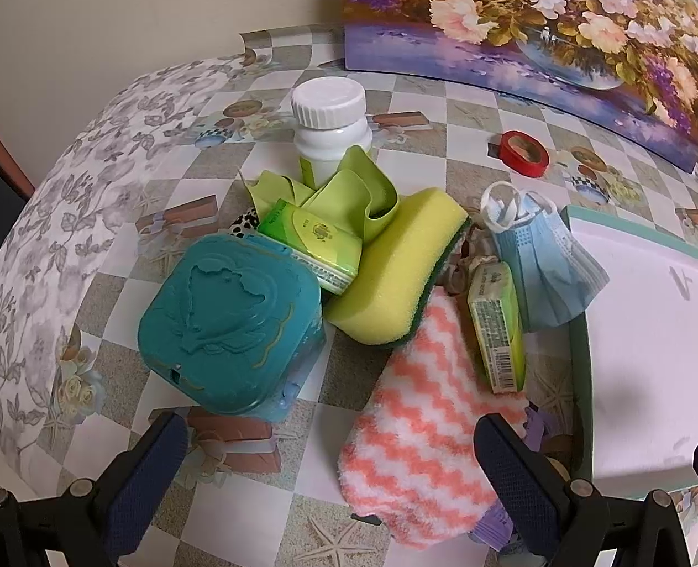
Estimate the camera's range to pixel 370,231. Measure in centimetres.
20.8
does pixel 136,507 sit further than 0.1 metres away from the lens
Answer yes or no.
No.
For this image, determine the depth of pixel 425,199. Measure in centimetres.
18.4
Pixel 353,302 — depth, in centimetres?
17.5
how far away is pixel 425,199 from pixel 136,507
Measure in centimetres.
18.8
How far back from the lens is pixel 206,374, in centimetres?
13.4
